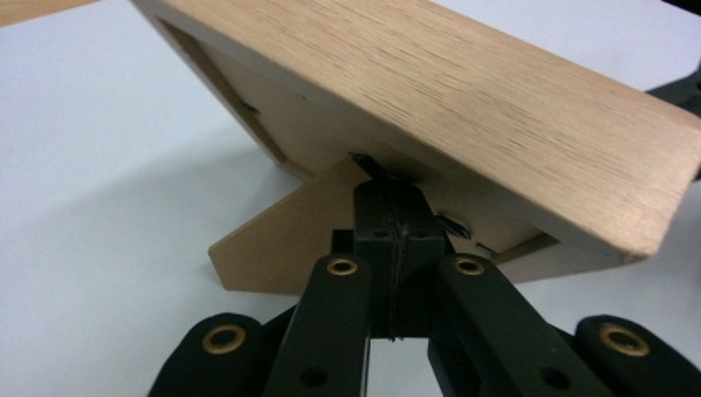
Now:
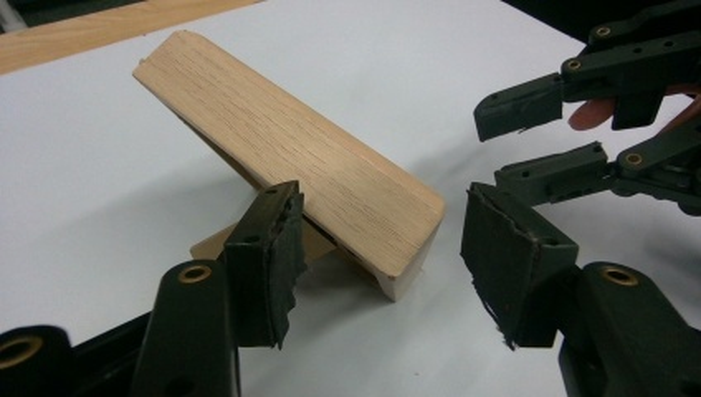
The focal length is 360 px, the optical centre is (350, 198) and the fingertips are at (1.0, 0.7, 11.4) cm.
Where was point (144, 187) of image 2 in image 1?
[142, 167]
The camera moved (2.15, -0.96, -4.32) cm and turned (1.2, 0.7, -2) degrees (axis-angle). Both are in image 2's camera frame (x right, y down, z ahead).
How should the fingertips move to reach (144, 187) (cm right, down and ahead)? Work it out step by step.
Match in image 1: (142, 167)
Lens distortion: small
With the camera's turn undone = (142, 167) rotated by (-1.2, -0.7, 2) degrees = (138, 167)
Parallax in y = 167 - 187 = -20 px
Pixels from centre = 167 - 198 = -31 px
Depth = (focal length * move down - pixels from centre * move ahead) / parallax = (360 * (-0.96) - (-31) * (-4.32)) / (-20) = (-345.6 - 133.92) / (-20) = -479.52 / (-20) = 24.0 cm
Right of the camera = (x - centre x) * depth / focal length = (144 - 350) * 24.0 / 360 = -13.7 cm
Down from the camera = (y - centre y) * depth / focal length = (187 - 198) * 24.0 / 360 = -0.7 cm
From the fingertips = (right, down, depth) - fingertips = (-13.7, -0.7, 24.0) - (1.0, 0.7, 11.4) = (-14.7, -1.4, 12.6) cm
Between the fingers? no
